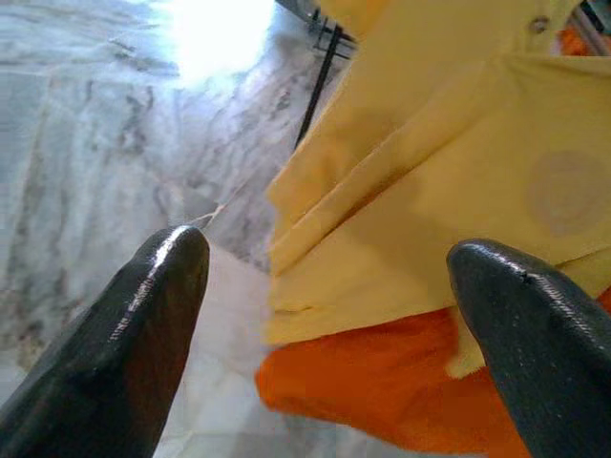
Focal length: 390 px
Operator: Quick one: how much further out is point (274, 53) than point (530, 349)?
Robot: 1155 mm
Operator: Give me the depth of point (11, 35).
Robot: 905 mm
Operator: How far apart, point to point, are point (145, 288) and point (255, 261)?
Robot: 768 mm
